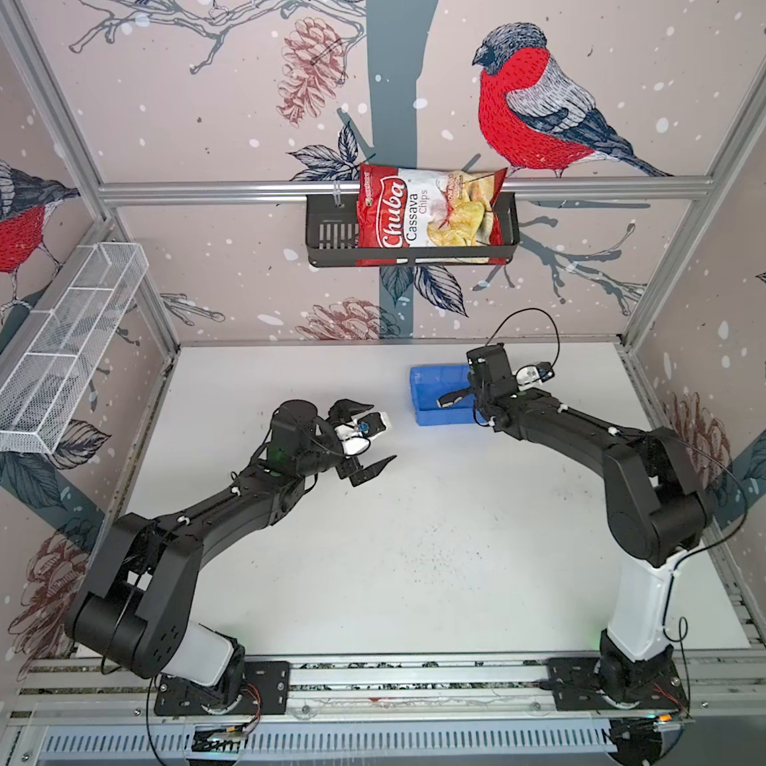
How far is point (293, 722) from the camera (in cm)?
72.2
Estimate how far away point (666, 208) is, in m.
0.994
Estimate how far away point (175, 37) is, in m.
0.775
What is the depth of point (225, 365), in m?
1.214
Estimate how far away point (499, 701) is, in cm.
73.6
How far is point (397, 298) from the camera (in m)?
1.191
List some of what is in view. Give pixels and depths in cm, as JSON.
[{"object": "red cassava chips bag", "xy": [400, 207], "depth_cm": 89.1}, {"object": "aluminium mounting rail", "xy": [325, 688], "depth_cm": 75.8}, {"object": "white wire mesh shelf", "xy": [40, 398], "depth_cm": 72.6}]
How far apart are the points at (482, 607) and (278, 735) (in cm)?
37.7
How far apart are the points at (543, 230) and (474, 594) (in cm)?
75.2
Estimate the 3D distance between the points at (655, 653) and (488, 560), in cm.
29.5
